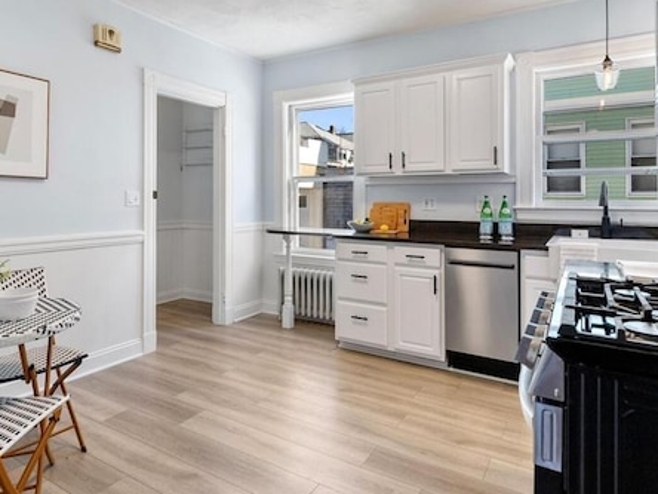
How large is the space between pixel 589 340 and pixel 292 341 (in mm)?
3170

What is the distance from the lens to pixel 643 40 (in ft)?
10.5

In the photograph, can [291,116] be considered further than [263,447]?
Yes

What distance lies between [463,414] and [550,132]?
222 cm

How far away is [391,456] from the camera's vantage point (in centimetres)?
225

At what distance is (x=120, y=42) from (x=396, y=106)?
2.15m

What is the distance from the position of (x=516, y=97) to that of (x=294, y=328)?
2737mm

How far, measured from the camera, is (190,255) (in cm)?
569

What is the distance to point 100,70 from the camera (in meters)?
3.10

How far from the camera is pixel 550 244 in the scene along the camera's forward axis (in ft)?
9.62

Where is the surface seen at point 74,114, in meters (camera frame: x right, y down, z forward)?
(-1.73, -0.90, 2.96)

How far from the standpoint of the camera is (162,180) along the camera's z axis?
5.45m

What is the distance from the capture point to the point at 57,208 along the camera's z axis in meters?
2.89

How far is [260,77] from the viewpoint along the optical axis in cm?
472

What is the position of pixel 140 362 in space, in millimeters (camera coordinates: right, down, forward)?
(-1423, 864, 3389)

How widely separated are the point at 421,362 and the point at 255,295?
6.66 feet

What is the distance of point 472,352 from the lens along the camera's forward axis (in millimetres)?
3286

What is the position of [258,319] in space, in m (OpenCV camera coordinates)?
(-0.73, 0.73, 4.67)

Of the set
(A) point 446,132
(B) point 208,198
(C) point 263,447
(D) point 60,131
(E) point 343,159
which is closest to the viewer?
(C) point 263,447

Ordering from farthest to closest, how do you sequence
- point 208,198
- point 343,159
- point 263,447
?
point 208,198 → point 343,159 → point 263,447

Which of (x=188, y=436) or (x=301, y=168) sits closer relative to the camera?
(x=188, y=436)

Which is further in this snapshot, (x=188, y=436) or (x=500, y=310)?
(x=500, y=310)

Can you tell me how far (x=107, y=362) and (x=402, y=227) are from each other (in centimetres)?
257
